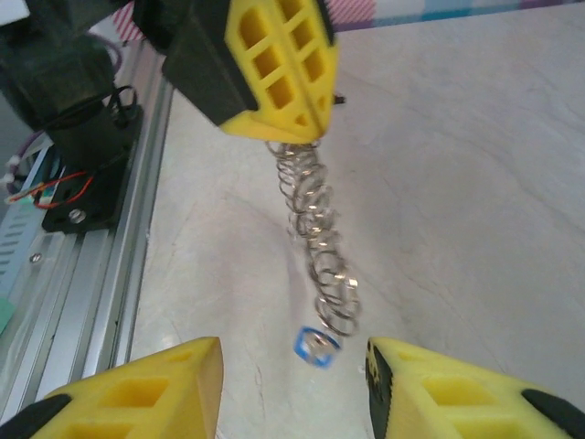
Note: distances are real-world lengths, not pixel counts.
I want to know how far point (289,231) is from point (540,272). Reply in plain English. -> Straight line: 8.0 inches.
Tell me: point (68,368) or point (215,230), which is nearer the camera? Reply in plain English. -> It looks like point (68,368) is nearer.
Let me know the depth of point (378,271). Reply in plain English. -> About 11.3 inches.
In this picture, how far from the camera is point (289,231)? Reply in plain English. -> Roughly 12.6 inches from the viewpoint.
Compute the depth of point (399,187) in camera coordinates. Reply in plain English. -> 13.5 inches.
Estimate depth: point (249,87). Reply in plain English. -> The camera is 4.7 inches from point (249,87).
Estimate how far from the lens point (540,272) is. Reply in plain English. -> It's about 10.9 inches away.
